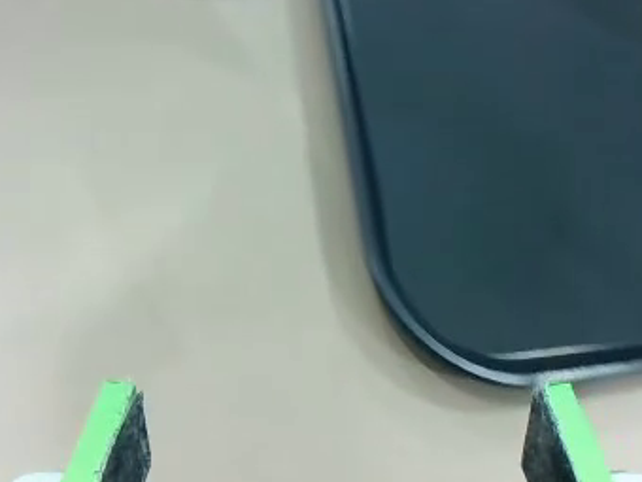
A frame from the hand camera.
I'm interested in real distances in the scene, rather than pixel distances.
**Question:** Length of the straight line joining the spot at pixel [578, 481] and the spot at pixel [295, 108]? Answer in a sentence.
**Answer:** The distance separating the spot at pixel [578, 481] and the spot at pixel [295, 108] is roughly 8.7 in.

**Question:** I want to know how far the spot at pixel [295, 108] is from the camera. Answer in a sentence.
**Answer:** The camera's distance to the spot at pixel [295, 108] comes out to 11.4 in.

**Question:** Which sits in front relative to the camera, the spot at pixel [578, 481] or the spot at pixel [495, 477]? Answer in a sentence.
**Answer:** Of the spot at pixel [495, 477] and the spot at pixel [578, 481], the one nearer the lens is the spot at pixel [578, 481].

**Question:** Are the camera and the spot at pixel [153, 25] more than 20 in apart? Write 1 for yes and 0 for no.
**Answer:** 0

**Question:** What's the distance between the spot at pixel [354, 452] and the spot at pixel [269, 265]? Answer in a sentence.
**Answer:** A straight line from the spot at pixel [354, 452] to the spot at pixel [269, 265] would be 3.0 in long.

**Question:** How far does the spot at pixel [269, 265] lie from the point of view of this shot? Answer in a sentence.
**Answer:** By my estimate, the spot at pixel [269, 265] is 10.1 in from the camera.

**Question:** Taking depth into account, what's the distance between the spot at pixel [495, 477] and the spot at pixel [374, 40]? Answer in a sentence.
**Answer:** Going straight from the spot at pixel [495, 477] to the spot at pixel [374, 40] covers 8.0 in.

